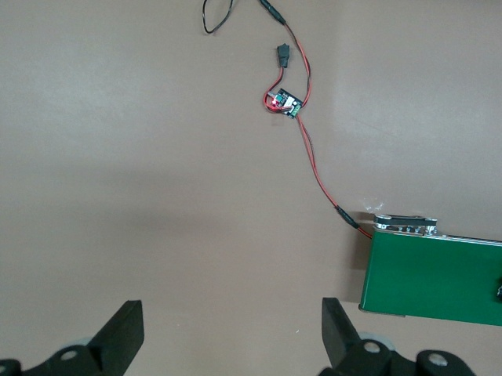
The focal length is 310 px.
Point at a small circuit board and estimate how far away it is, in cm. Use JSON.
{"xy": [283, 99], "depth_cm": 54.8}
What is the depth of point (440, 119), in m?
0.554
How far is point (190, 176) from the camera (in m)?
0.587
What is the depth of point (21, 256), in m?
0.624
